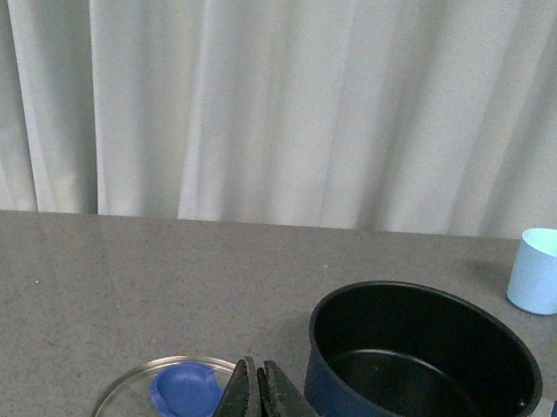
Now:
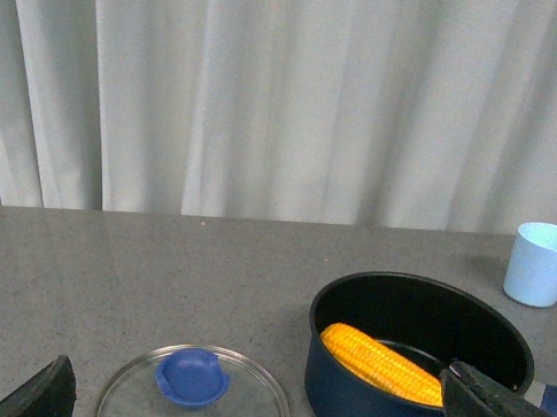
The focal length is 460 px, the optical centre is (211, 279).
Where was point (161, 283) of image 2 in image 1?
[157, 290]
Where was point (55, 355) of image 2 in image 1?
[48, 367]
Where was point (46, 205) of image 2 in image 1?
[40, 208]
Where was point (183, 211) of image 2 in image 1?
[180, 215]
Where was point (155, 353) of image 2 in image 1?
[151, 364]
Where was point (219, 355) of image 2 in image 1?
[216, 367]
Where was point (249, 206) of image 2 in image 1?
[247, 209]
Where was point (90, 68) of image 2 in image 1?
[84, 70]
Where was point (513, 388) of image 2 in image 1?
[520, 405]
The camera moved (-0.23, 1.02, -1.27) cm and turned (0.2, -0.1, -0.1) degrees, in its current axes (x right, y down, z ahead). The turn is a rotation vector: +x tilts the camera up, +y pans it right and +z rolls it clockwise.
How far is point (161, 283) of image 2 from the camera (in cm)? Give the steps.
Same point in image 1: (157, 290)
Lens distortion: small
Corrected for the turn = (157, 290) rotated by (-0.2, 0.1, 0.1) degrees = (158, 292)
Parallax in y = 292 − 283 = 9 px, too small to triangulate
Depth ≈ 57.6 cm
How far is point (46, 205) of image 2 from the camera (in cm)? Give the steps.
Same point in image 1: (40, 208)
Lens distortion: small
Corrected for the turn = (40, 208) rotated by (-0.2, 0.1, 0.1) degrees = (41, 209)
Parallax in x = 41 − 46 = -5 px, too small to triangulate
Depth ≈ 74.8 cm
